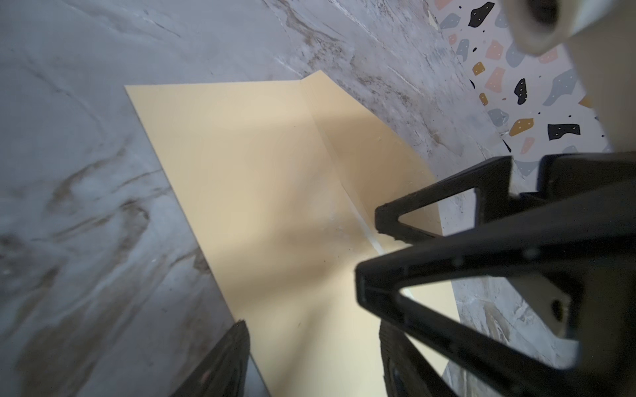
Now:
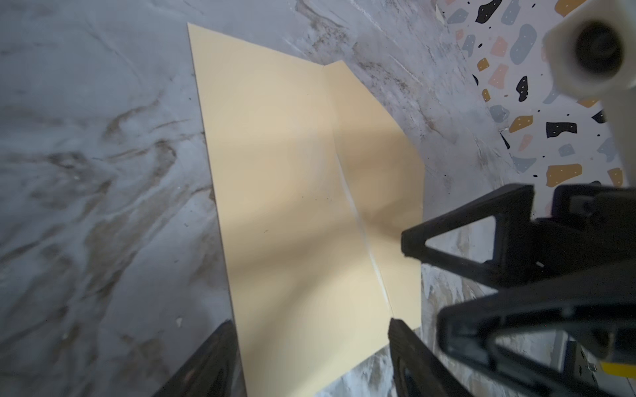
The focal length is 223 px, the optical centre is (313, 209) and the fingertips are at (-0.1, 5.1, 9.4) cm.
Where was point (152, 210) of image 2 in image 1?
[117, 298]
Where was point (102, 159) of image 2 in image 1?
[45, 239]
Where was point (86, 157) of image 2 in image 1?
[22, 240]
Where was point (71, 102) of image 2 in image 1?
[2, 166]
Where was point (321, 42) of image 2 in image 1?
[316, 59]
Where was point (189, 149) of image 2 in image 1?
[166, 207]
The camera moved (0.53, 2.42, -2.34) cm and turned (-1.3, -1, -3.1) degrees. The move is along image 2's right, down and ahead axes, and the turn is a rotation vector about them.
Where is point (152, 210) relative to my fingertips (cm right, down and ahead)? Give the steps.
Same point in image 1: (117, 298)
Lens distortion: small
Corrected for the turn = (117, 298) rotated by (1.3, 1, 3.1) degrees = (121, 281)
Parallax in y = 281 - 210 = 71 px
Pixels from centre = 281 - 209 = 72 px
Depth = (focal length * move down - pixels from centre * move ahead) / parallax = (223 * 2.42 - 72 * (-2.34)) / 71 = (539.66 - (-168.48)) / 71 = 708.14 / 71 = 10.0 cm
Right of the camera = (x - centre x) * depth / focal length = (152 - 313) * 10.0 / 223 = -7.2 cm
Down from the camera = (y - centre y) * depth / focal length = (210 - 209) * 10.0 / 223 = 0.0 cm
Offset = (right, down, depth) - fingertips = (-7.2, 0.0, 10.0) - (-0.1, 5.1, 9.4) = (-7.1, -5.1, 0.6) cm
If I closed now, would that point be between the fingertips? no
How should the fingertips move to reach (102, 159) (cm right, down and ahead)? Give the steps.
Same point in image 1: (45, 239)
Lens distortion: small
Corrected for the turn = (45, 239) rotated by (1.3, 1, 3.1) degrees = (54, 219)
Parallax in y = 219 - 159 = 60 px
Pixels from centre = 219 - 209 = 10 px
Depth = (focal length * move down - pixels from centre * move ahead) / parallax = (223 * 2.42 - 10 * (-2.34)) / 60 = (539.66 - (-23.4)) / 60 = 563.06 / 60 = 9.4 cm
Right of the camera = (x - centre x) * depth / focal length = (102 - 313) * 9.4 / 223 = -8.9 cm
Down from the camera = (y - centre y) * depth / focal length = (159 - 209) * 9.4 / 223 = -2.1 cm
Offset = (right, down, depth) - fingertips = (-8.9, -2.1, 9.4) - (-0.1, 5.1, 9.4) = (-8.8, -7.2, 0.0) cm
If I closed now, would that point be between the fingertips? no
